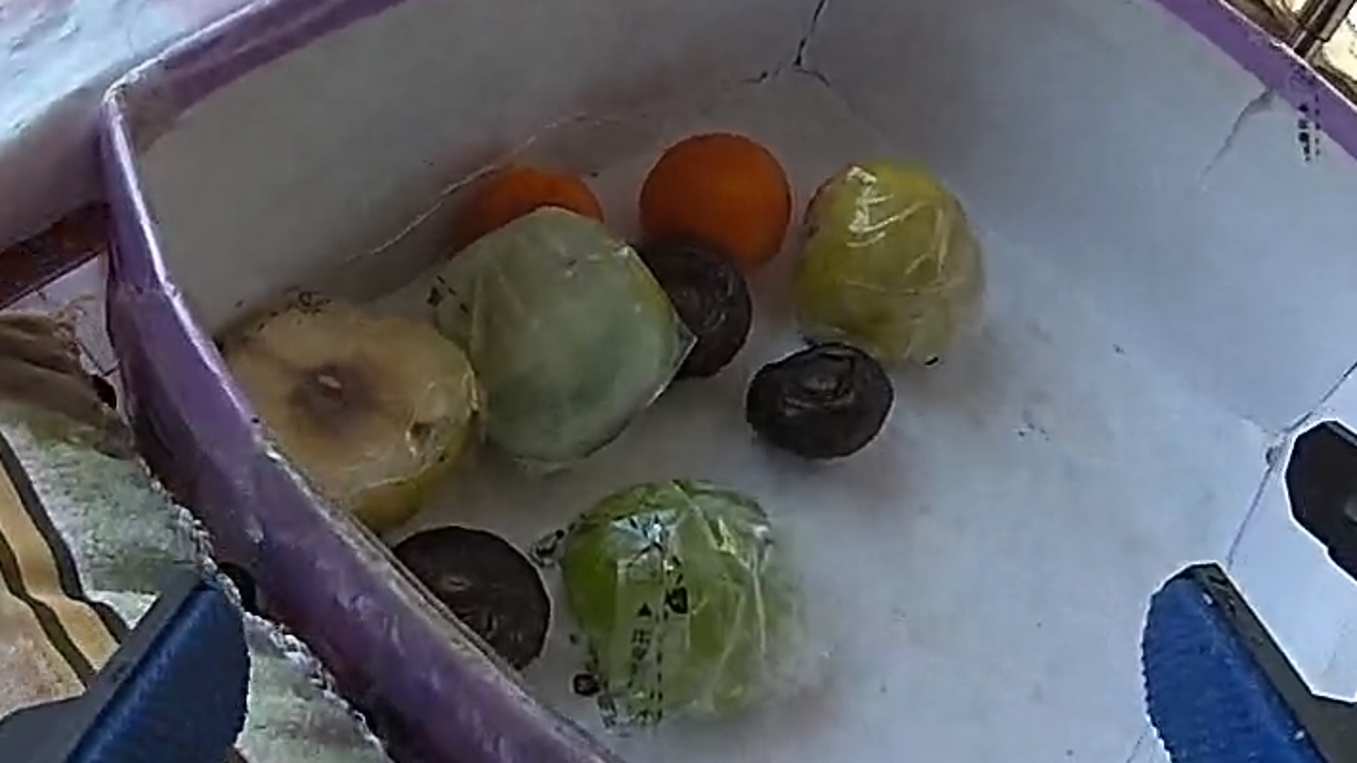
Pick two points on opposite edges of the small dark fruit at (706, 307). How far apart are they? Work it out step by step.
Physical span ≈ 3.8 cm
Opposite edges: (682, 235), (726, 366)
Span in the image = sqrt((726 - 682)^2 + (366 - 235)^2) = 138 px
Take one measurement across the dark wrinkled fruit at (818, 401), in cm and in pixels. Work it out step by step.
Physical span ≈ 4.0 cm
Opposite edges: (746, 401), (891, 401)
Span in the image = 891 - 746 = 145 px
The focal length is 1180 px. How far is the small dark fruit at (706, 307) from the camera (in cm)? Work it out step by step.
Depth = focal length * physical span / span in the image = 1180 * 3.8 / 138 = 32.5 cm
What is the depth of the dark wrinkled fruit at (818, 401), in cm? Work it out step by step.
Depth = focal length * physical span / span in the image = 1180 * 4.0 / 145 = 32.6 cm
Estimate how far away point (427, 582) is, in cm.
24.1
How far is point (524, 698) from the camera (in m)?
0.136
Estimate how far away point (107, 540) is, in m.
0.161
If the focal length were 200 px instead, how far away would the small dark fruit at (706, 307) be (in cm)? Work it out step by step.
Depth = focal length * physical span / span in the image = 200 * 3.8 / 138 = 5.5 cm
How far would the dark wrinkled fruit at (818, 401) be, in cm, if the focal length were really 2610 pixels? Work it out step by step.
Depth = focal length * physical span / span in the image = 2610 * 4.0 / 145 = 72.0 cm
